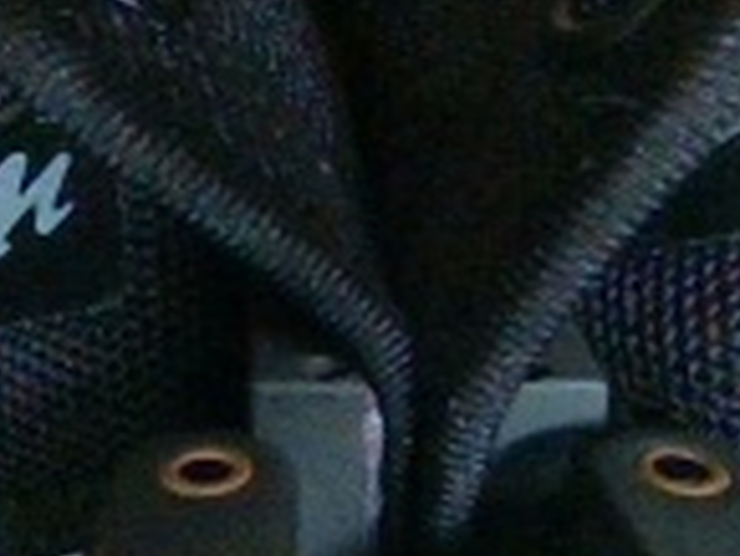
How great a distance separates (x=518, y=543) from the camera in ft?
0.28

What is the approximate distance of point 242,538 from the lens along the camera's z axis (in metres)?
0.07

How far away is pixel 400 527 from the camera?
0.08 m

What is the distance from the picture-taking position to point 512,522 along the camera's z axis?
84mm

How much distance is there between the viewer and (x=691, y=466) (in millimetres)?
77

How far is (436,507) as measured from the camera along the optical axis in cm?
8.1

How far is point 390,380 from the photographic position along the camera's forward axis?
0.08 m

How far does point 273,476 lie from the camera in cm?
7.4
